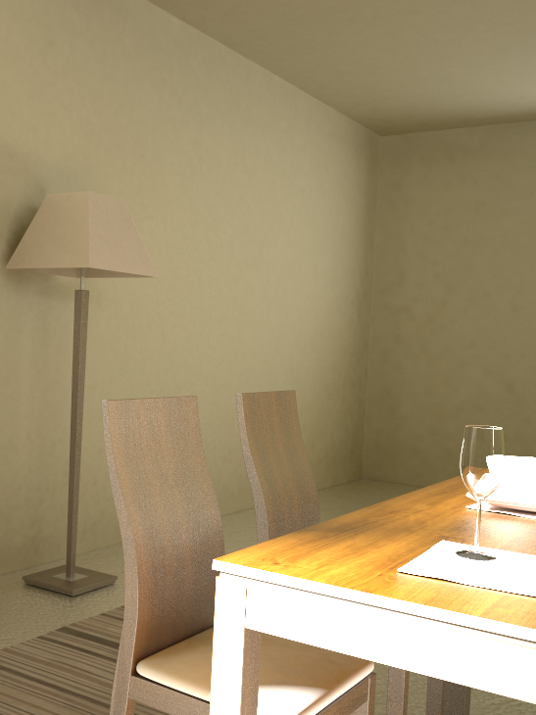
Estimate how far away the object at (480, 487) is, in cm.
154.2
